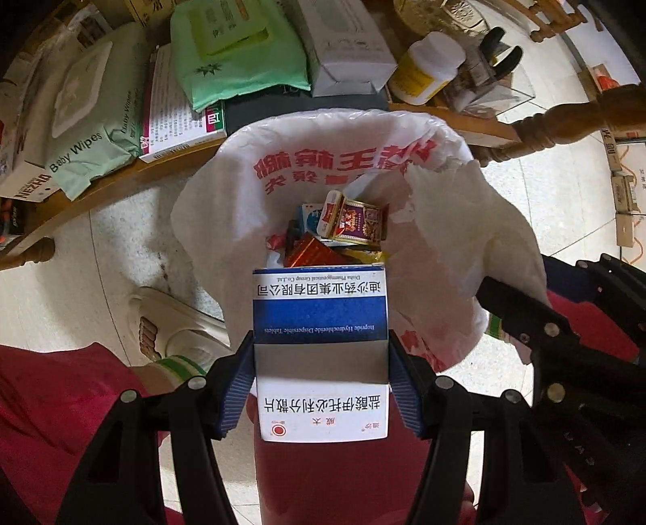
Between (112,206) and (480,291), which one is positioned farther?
(112,206)

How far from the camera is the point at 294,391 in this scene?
99 millimetres

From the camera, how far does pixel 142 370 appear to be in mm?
178

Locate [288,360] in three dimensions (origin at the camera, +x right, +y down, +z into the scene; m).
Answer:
(-0.014, 0.038, 0.100)

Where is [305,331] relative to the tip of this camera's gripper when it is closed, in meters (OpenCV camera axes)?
(-0.006, -0.009, -0.028)

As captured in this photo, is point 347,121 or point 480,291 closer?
point 480,291

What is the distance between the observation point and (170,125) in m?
0.157

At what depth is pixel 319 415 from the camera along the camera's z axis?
0.097m

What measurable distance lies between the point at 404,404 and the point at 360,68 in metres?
0.212

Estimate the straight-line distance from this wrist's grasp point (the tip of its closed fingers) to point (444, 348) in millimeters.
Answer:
139

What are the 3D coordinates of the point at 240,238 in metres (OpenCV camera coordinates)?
(-0.059, -0.025, 0.175)

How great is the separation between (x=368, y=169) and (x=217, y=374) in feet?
0.721

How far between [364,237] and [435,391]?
27.8 cm

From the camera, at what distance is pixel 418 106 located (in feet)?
0.684

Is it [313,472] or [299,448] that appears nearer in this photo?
[313,472]

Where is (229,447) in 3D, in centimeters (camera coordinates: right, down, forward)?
(-20.8, 39.9, 43.0)

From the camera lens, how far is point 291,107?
17.5cm

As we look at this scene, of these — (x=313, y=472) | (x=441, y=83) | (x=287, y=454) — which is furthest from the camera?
(x=287, y=454)

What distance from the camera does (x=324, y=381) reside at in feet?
0.327

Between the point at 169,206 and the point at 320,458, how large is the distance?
405 millimetres

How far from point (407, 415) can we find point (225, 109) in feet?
0.788

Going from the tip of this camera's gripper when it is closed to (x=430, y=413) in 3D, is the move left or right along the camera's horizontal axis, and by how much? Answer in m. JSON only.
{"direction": "right", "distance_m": 0.035}

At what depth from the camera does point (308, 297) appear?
10.5 centimetres

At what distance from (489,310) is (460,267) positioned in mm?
27

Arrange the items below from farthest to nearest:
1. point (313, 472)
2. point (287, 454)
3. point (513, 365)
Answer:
point (513, 365) > point (287, 454) > point (313, 472)

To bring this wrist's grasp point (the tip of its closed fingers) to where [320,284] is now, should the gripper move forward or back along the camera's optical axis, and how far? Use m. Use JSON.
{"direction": "back", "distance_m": 0.025}

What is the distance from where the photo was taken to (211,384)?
2.92 inches
